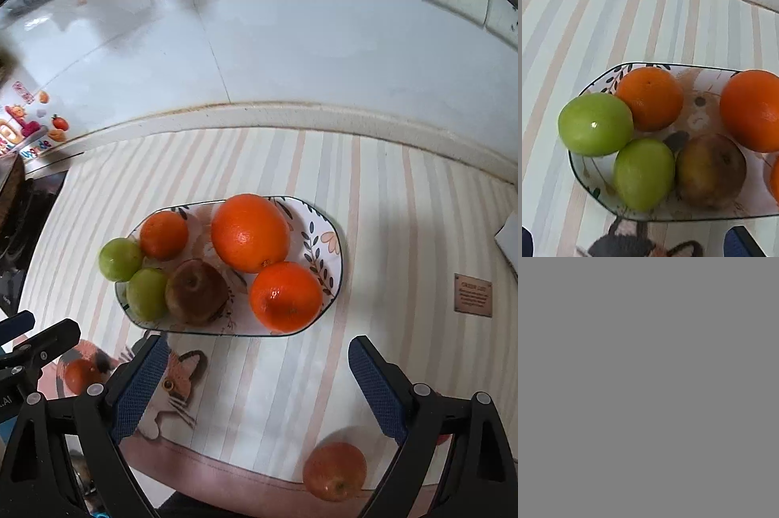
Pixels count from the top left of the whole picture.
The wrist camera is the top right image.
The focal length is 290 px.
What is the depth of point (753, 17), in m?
0.357
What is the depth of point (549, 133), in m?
0.284
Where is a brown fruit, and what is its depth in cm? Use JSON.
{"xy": [710, 171], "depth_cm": 21.8}
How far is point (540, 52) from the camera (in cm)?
31.1
